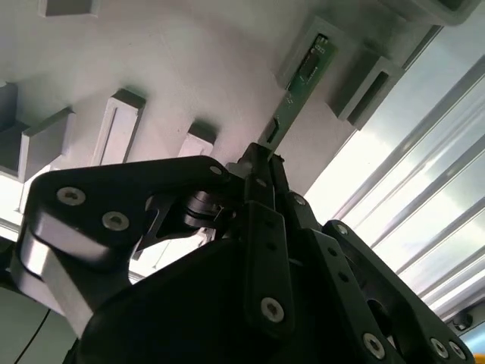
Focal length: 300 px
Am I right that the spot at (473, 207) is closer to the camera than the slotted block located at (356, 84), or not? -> No.
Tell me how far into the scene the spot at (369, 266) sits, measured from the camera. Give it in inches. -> 4.2
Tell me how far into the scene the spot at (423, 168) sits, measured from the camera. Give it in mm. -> 202
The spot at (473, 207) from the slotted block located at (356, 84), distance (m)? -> 0.145
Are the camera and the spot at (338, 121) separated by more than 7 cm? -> Yes.
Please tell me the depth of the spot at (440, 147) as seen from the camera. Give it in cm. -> 19.4
